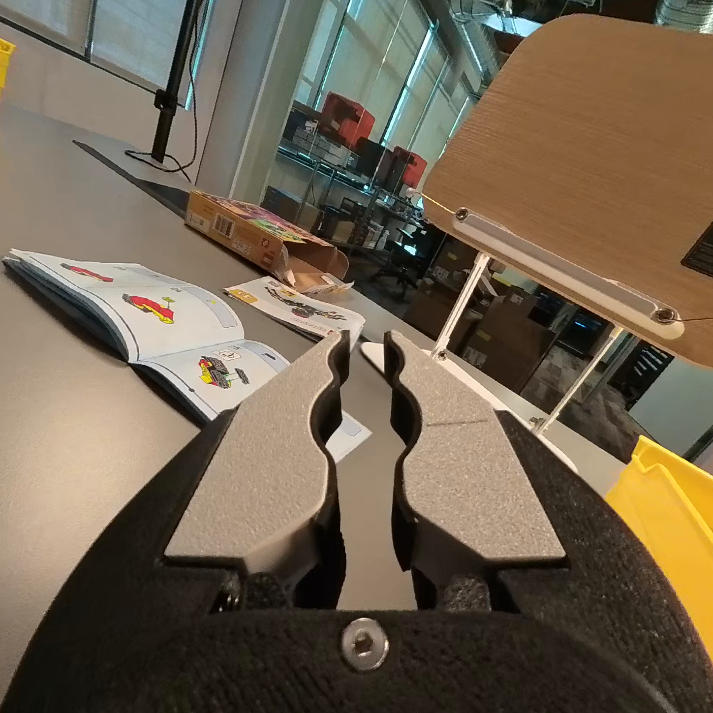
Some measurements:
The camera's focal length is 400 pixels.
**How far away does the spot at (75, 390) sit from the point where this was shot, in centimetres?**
around 21.2 cm

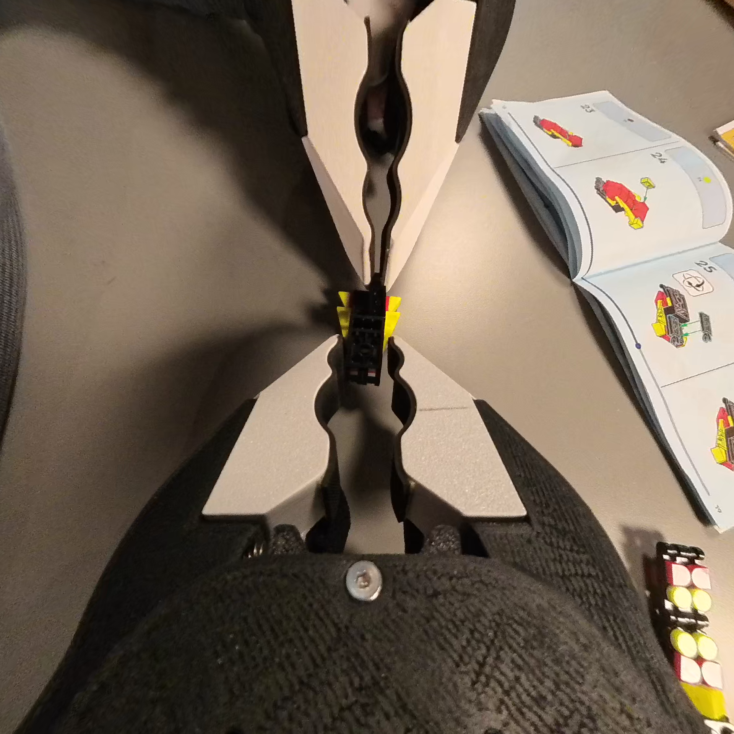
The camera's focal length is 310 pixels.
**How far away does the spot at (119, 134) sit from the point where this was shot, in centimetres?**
around 18.5 cm

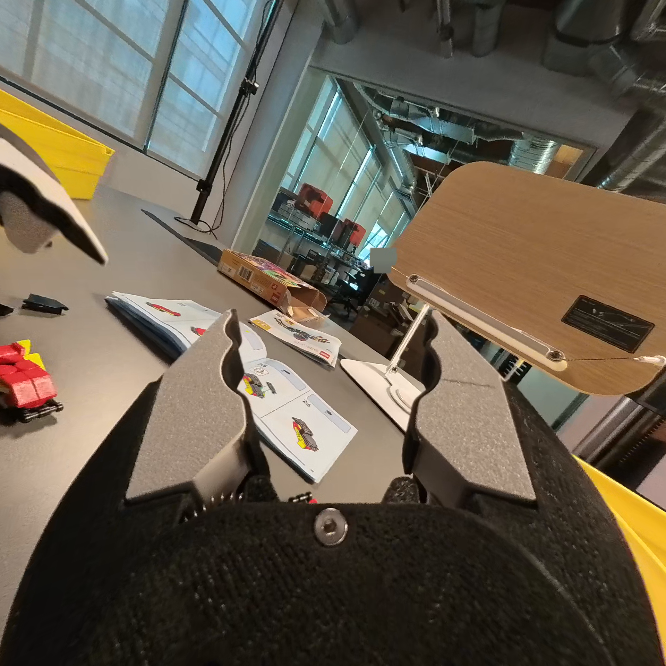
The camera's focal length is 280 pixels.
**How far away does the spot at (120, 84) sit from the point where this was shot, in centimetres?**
around 225.6 cm

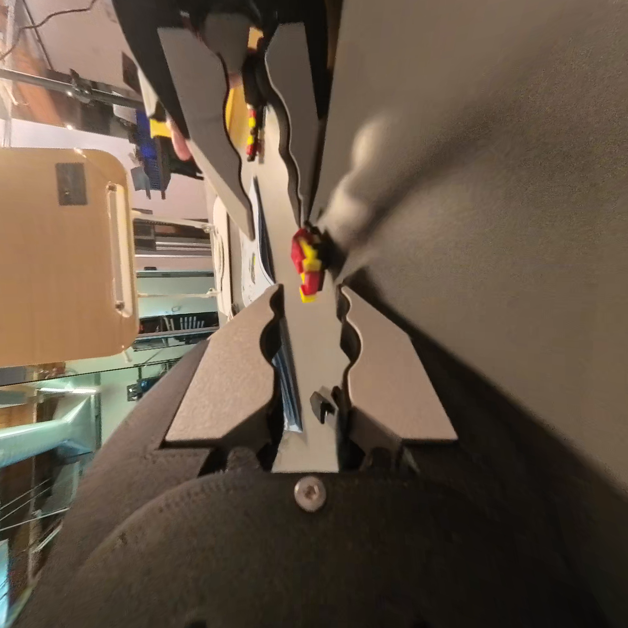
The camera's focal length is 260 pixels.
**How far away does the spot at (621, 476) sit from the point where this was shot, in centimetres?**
around 6.0 cm

